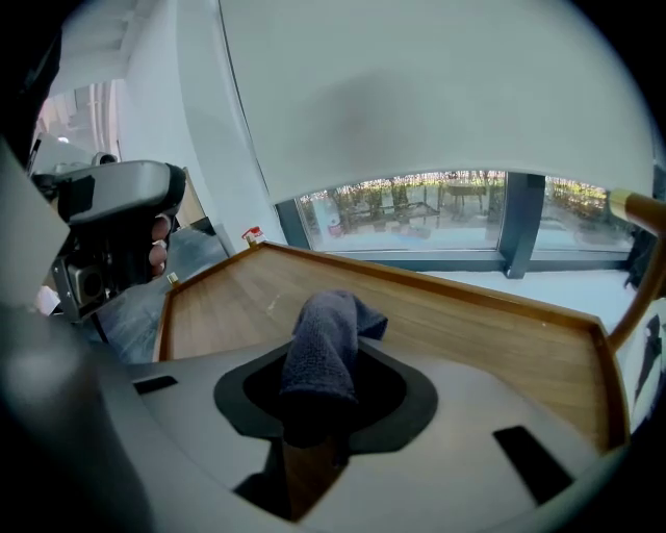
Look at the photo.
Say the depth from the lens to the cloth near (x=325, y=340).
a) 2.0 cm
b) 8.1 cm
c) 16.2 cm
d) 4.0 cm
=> b
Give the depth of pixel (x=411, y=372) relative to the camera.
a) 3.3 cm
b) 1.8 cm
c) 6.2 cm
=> c
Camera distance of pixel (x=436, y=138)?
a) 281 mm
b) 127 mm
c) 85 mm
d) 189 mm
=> a
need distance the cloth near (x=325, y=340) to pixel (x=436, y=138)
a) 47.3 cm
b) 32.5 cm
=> a
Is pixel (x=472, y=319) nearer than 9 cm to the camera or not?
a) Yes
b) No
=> b
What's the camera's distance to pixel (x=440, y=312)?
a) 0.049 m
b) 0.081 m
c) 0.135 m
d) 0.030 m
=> c
